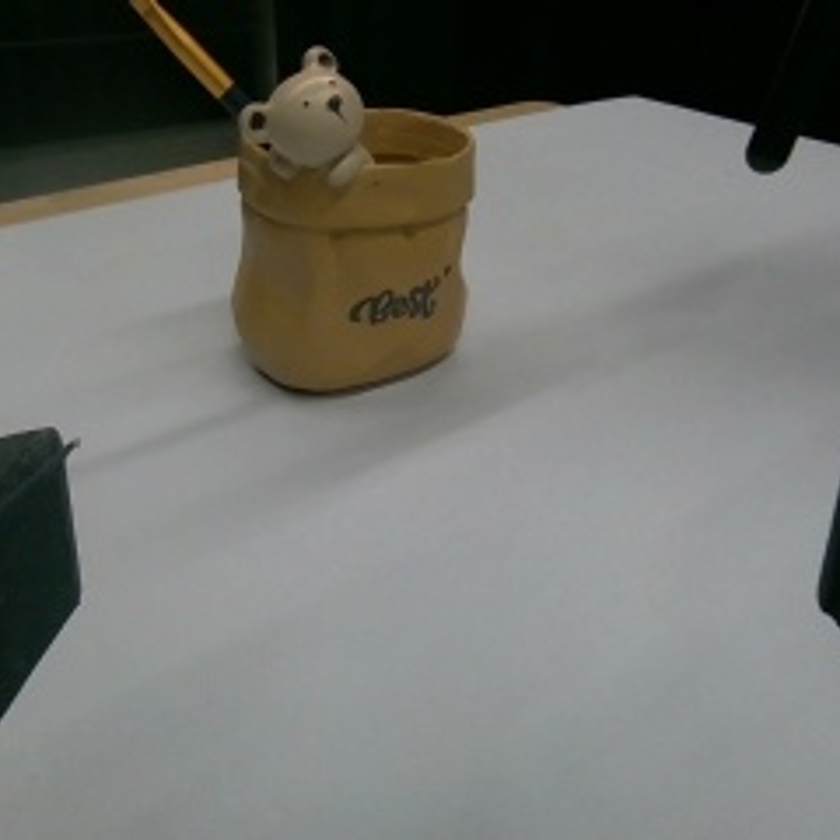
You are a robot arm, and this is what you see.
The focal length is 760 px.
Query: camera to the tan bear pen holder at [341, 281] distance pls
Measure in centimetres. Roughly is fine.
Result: 24 cm or so.
